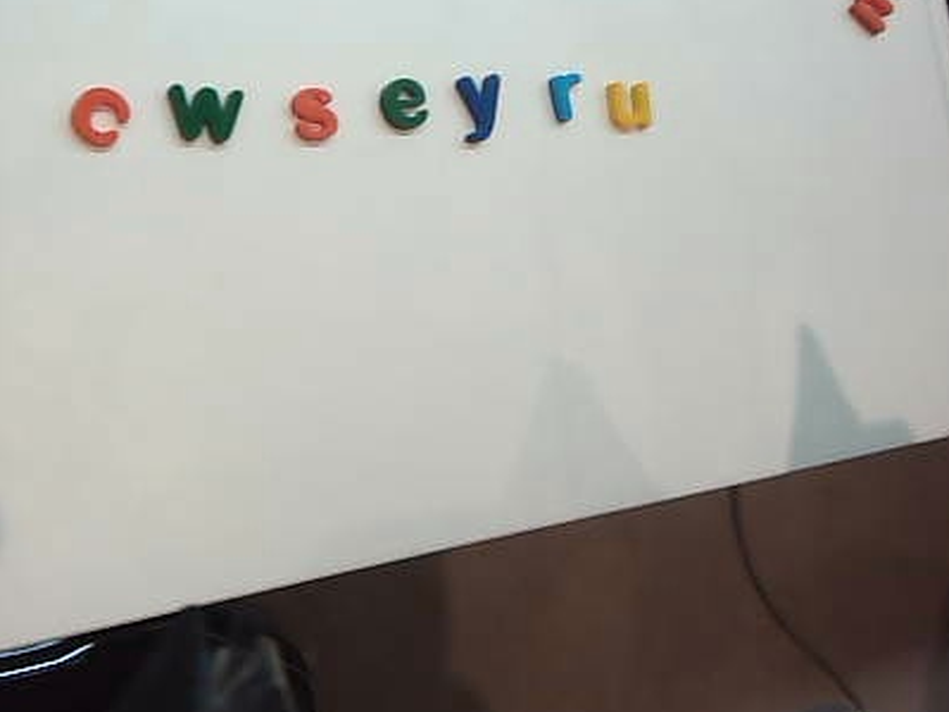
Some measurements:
The forward offset of the red letter at 101,96 from the gripper's fingertips along the gripper's pointing direction is three hundred forty-nine millimetres.
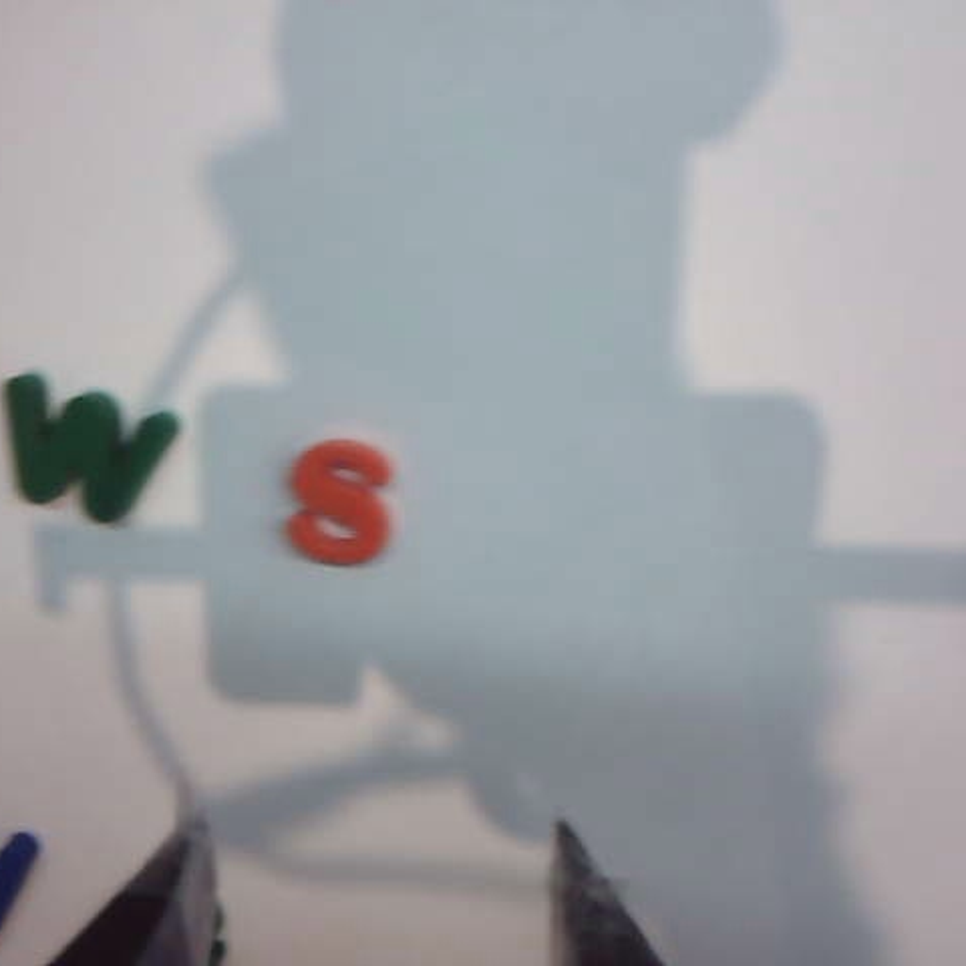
The forward offset of the red letter at 335,498 from the gripper's fingertips along the gripper's pointing direction is eighty-five millimetres.
